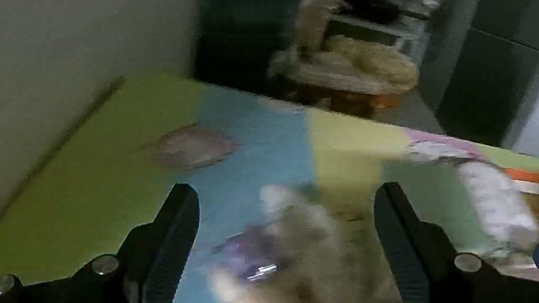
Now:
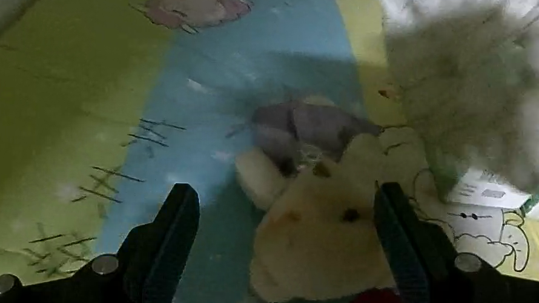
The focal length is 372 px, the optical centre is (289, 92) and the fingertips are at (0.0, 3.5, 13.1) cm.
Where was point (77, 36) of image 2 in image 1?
[98, 177]
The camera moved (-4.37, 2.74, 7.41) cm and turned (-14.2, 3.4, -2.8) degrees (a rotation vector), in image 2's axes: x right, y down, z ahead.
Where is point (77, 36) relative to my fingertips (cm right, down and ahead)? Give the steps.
In image 1: (98, 177)
Lens distortion: too large to triangulate
Depth ≈ 20.5 cm
Right of the camera ≈ -13.3 cm
Down from the camera ≈ -3.6 cm
From the fingertips = (right, down, depth) − fingertips = (-13.3, -3.6, 20.5) − (0.0, 3.5, 13.1) = (-13.3, -7.1, 7.4) cm
Between the fingers? no
